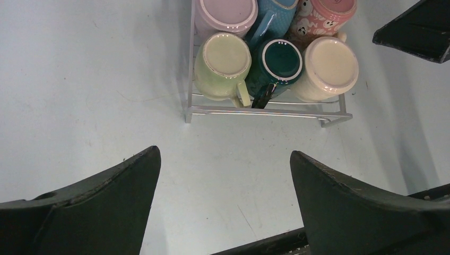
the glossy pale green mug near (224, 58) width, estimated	3 in
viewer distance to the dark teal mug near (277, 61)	14 in
